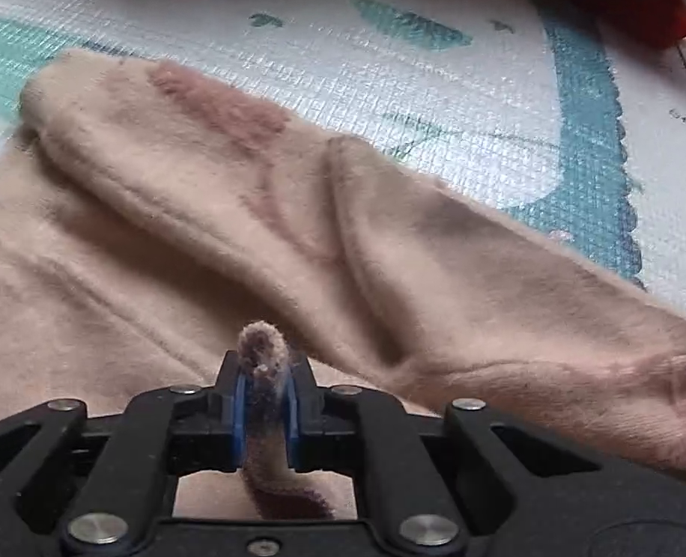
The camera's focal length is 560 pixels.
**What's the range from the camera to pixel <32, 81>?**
about 10.3 inches

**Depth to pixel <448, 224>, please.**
about 10.2 inches

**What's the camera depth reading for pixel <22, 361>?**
about 7.1 inches

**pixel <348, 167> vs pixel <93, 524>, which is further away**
pixel <348, 167>

